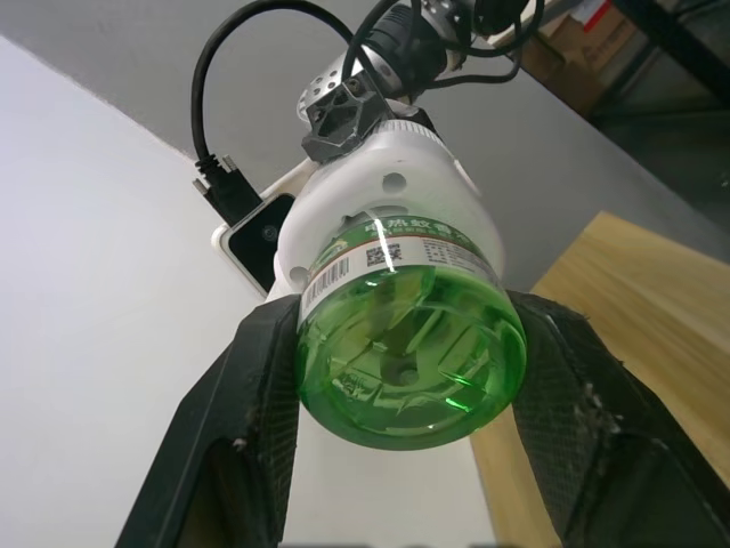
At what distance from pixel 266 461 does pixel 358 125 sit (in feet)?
0.326

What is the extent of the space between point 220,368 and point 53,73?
2.502ft

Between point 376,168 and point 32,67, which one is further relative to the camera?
point 32,67

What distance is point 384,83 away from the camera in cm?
28.4

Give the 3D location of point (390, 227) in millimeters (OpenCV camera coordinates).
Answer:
(6, -10, 99)

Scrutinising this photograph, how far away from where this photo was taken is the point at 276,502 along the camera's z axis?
0.068 meters

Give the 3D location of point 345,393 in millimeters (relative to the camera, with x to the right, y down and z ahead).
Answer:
(-3, 23, 84)

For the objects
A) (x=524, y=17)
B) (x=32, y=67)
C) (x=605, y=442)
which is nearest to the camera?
(x=605, y=442)

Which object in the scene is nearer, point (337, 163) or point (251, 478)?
point (251, 478)

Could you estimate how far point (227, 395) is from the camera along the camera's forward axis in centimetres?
6.6

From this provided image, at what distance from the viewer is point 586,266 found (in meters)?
0.507

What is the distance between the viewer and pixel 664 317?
0.372m

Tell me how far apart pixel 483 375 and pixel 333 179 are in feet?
0.202

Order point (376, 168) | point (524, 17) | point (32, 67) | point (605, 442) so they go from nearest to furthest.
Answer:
point (605, 442) < point (376, 168) < point (524, 17) < point (32, 67)

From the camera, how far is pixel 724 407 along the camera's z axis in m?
0.293

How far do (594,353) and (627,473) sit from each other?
1.7 cm

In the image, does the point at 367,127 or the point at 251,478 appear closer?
the point at 251,478

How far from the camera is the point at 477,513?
437 millimetres

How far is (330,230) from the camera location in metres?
0.118

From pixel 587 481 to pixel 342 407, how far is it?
0.042 meters

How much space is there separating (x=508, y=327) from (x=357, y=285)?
27 mm

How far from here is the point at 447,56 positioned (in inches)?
11.74

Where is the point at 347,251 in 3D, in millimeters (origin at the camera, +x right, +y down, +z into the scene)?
(-3, -4, 94)
